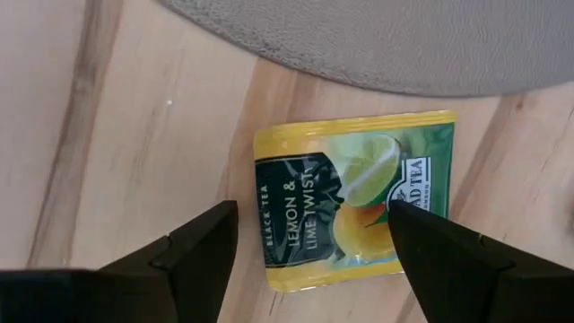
(1) Quick one: gripper-relative move to the yellow-green tea packet located at (349, 197), all three components in millimeters?
Solution: right by 11 / up by 10 / back by 5
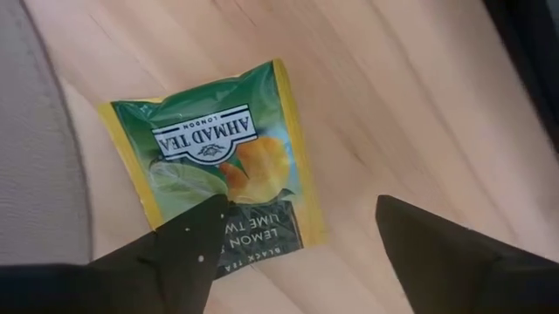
(2) Quick one: gripper-relative move to the yellow-green tea packet located at (217, 165), all three components in millimeters?
Solution: left by 32 / up by 18 / back by 4
